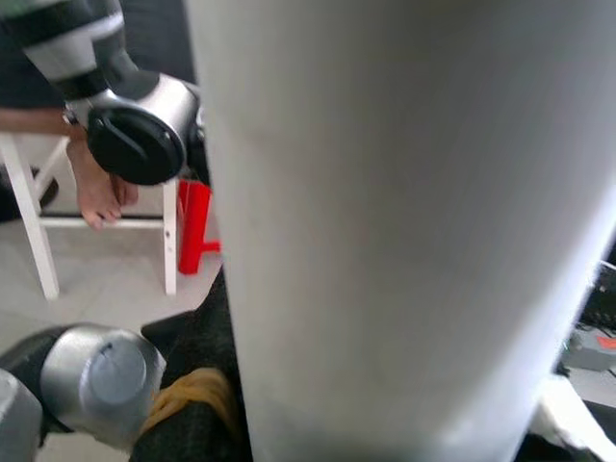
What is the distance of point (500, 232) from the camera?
5.0cm

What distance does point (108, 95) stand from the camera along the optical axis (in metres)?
0.274

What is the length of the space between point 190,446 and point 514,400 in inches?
2.23

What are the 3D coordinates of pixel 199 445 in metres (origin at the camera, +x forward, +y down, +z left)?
(0.067, 0.038, 0.019)

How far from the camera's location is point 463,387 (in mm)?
61

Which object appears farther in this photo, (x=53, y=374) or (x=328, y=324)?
(x=53, y=374)

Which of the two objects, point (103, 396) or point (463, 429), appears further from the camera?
point (103, 396)

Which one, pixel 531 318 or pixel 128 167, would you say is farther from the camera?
pixel 128 167

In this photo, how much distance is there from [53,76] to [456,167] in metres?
0.301

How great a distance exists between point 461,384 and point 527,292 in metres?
0.018

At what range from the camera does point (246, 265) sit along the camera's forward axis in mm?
61

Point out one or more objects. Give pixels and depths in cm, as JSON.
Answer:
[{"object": "held leg", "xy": [404, 221], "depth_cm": 4.9}]

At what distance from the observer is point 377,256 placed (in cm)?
5.1

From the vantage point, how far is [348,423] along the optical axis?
65 millimetres

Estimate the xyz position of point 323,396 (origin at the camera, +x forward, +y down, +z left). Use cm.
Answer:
(6.4, 2.8, -0.3)

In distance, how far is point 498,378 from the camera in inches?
2.43

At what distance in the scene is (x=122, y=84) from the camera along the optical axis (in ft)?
0.910

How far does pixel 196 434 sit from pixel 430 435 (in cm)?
4.0
